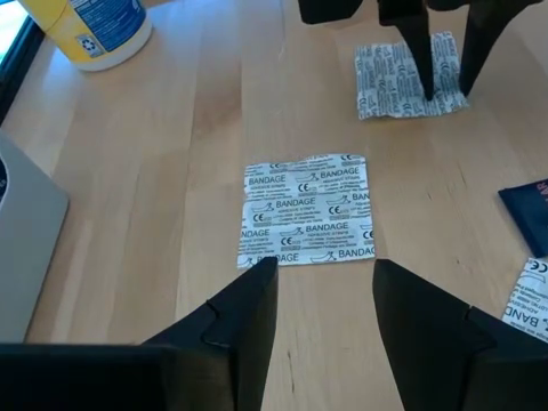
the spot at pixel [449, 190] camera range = 23.3 cm
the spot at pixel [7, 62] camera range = 46.6 cm
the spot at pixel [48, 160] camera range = 37.0 cm
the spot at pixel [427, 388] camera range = 7.1 cm
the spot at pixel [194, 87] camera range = 36.8 cm
